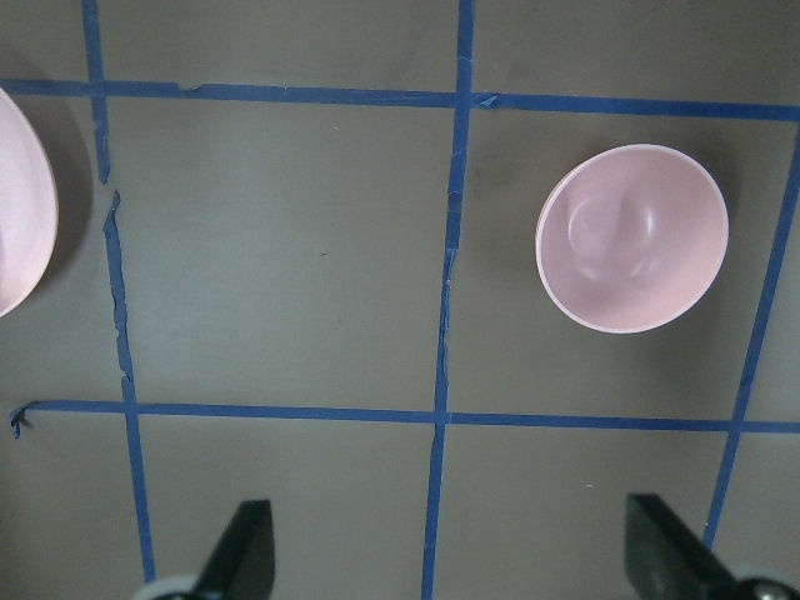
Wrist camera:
1. sideways move needed to align with the small pink bowl @ (631, 230)?
14.6 cm to the right or so.
2. From the camera, how far is the small pink bowl @ (631, 230)?
The camera is 40.5 cm from the small pink bowl @ (631, 230).
3. What vertical correction in the tool frame aligns the tool tip with the small pink bowl @ (631, 230)?
The small pink bowl @ (631, 230) is 8.2 cm up.
